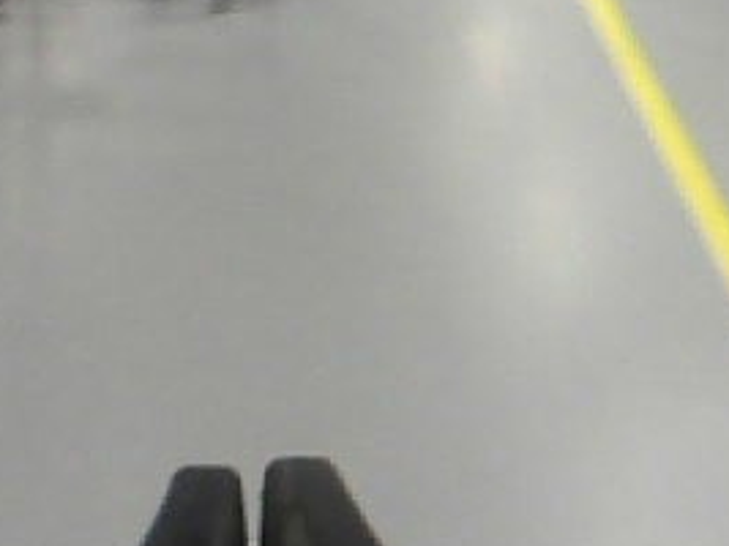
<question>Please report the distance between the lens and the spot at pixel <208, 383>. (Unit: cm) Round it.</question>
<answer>169 centimetres.</answer>
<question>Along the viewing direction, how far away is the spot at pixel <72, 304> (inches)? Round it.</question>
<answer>Its depth is about 71 inches.</answer>
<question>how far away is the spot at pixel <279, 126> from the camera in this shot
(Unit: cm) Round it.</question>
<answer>228 centimetres.</answer>
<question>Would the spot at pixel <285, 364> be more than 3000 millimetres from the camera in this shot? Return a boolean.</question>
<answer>False</answer>
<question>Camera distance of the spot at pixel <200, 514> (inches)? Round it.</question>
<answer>I'd estimate 4 inches.</answer>
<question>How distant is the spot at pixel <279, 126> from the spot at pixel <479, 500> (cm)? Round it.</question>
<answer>About 92 centimetres.</answer>
